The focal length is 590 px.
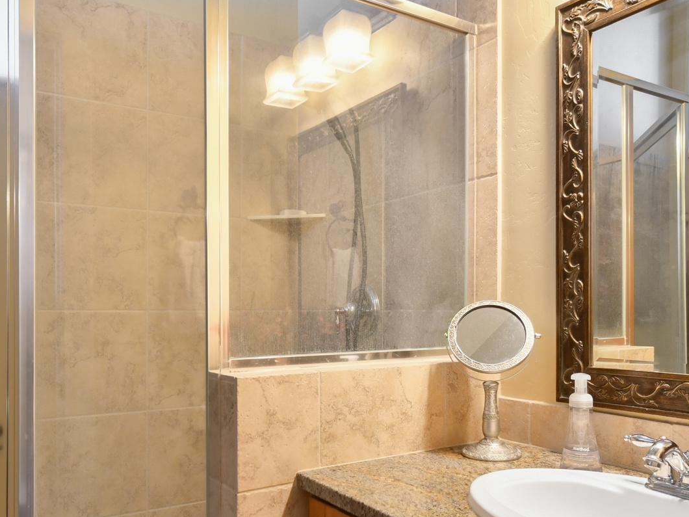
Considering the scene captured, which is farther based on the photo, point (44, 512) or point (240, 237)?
point (240, 237)

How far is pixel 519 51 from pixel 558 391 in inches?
32.8

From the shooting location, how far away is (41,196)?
1063mm

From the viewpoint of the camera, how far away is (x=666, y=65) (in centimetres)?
119

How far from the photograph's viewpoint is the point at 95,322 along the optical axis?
1.09m

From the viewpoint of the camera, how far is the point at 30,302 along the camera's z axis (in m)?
1.03

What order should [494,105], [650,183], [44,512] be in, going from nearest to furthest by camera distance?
[44,512] < [650,183] < [494,105]

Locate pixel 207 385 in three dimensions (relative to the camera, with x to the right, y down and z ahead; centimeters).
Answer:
(-28, 26, 119)

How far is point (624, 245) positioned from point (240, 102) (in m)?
0.85

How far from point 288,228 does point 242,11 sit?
462 millimetres

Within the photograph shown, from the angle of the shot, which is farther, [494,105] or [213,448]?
[494,105]

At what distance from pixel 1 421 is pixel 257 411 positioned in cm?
44

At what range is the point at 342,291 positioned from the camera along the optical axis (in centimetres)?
136

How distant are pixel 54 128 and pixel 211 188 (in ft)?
0.97

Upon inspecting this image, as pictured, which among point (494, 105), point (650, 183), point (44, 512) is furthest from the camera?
point (494, 105)

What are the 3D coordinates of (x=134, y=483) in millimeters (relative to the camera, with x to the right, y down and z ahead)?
(-402, 432, 1103)

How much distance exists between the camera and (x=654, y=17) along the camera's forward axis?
3.97 feet

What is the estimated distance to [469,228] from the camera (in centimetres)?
159

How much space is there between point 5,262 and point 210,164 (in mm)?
417

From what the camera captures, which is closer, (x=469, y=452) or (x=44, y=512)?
(x=44, y=512)

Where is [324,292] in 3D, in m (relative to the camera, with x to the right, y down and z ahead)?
(-0.04, 0.08, 1.33)

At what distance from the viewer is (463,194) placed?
159 cm

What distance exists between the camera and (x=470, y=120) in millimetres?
1615
